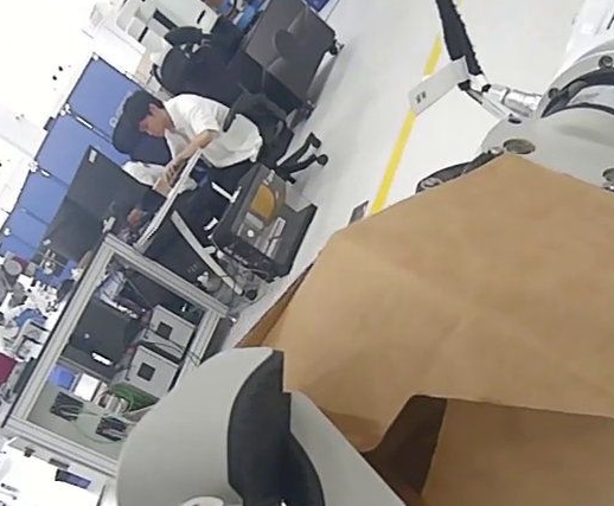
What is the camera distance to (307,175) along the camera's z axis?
3930mm

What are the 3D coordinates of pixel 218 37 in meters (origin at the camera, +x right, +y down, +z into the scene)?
(-0.631, -1.493, 4.435)

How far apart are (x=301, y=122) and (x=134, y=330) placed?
213.0cm

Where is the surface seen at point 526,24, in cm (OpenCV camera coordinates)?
(91.1, -93.2, 266.3)

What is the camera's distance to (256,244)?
127.20 inches

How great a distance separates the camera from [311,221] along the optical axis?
3415mm

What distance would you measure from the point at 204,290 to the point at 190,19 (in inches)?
88.27

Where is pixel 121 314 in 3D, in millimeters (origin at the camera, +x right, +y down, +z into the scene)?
(-1292, 410, 3925)

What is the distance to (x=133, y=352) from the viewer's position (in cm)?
318.6

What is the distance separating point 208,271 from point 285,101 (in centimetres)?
153.3

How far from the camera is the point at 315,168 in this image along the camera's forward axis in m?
3.890

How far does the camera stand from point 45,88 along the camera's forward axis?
738.0 cm

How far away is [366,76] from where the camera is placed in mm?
4057

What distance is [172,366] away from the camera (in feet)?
10.504

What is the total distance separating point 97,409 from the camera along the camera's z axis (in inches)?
118.36
